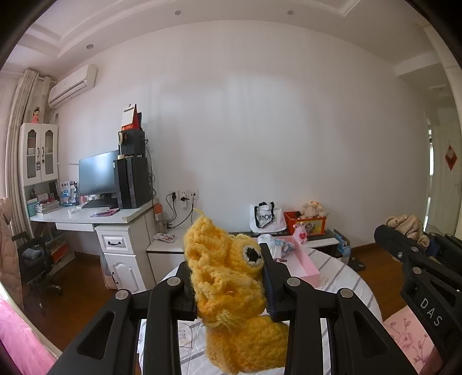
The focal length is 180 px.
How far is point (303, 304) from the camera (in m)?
0.06
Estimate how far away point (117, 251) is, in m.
1.44
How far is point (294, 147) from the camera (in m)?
1.85
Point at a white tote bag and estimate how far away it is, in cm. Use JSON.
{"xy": [267, 219], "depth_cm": 181.9}
